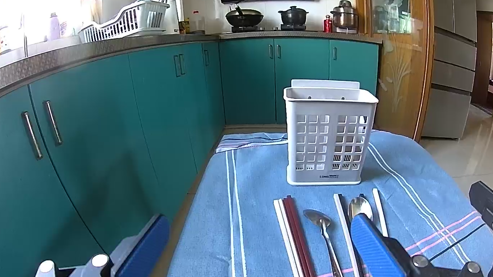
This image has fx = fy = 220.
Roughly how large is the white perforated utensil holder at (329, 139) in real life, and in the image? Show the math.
Physical size ≈ 18.6 cm
Edges: (330, 80), (330, 185)
Size in pixels = 185 − 80 = 105 px
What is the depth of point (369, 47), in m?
1.427
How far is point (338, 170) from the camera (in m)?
0.368
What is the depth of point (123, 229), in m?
0.544
